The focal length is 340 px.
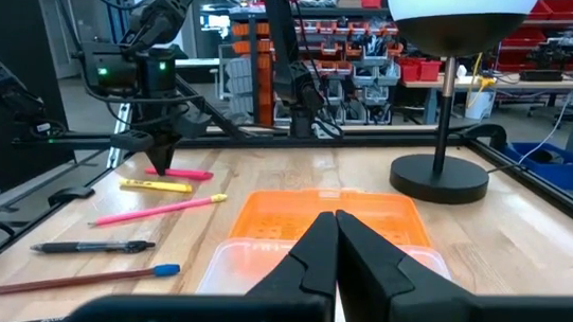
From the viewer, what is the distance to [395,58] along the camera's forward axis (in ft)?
7.246

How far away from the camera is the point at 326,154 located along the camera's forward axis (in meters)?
0.719

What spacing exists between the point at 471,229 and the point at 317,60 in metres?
2.009

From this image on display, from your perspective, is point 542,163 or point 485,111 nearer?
point 542,163

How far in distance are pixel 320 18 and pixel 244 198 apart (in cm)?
202.0

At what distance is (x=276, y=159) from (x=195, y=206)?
22.8 cm

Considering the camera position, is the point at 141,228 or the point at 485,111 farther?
the point at 485,111

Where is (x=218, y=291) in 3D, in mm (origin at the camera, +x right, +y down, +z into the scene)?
(-63, 122, 320)

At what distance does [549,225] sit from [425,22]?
31.5 centimetres

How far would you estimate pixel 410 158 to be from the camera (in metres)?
0.610

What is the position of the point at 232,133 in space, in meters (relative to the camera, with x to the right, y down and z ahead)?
(-0.118, -0.059, 0.761)

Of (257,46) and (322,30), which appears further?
(257,46)

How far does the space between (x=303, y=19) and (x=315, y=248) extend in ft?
7.832

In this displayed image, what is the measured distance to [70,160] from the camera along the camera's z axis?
2998 mm

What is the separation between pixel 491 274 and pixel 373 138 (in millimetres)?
443

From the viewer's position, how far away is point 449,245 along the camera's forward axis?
1.318 ft

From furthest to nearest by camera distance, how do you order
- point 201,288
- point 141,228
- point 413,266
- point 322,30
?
point 322,30, point 141,228, point 201,288, point 413,266

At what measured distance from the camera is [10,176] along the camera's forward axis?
2.457 meters

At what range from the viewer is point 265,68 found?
8.535 feet

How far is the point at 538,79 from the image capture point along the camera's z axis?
7.610ft

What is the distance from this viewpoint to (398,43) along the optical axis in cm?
220.3

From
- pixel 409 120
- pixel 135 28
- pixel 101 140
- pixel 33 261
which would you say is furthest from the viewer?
pixel 409 120

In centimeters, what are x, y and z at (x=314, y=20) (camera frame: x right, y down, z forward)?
(18.4, -92.8, 227.6)
